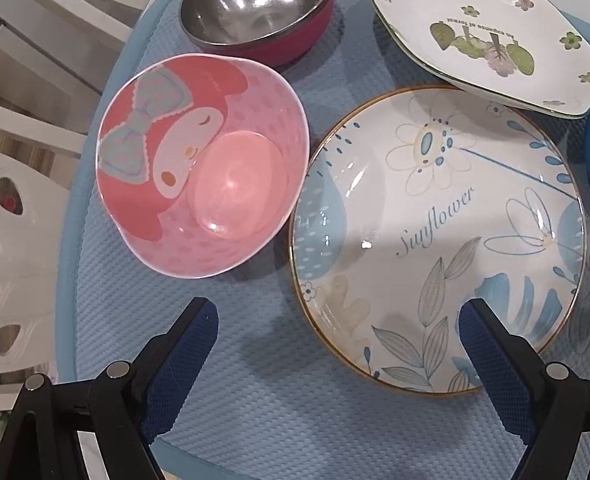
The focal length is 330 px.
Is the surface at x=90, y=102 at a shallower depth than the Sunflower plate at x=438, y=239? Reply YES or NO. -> NO
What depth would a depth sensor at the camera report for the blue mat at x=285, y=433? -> 21.3cm
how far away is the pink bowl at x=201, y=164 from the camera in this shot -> 24.2cm
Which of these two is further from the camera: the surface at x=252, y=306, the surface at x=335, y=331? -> the surface at x=252, y=306
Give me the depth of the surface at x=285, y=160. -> 22.2cm
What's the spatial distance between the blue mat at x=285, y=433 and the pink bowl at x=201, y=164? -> 20.9cm
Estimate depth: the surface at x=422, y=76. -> 21.6cm
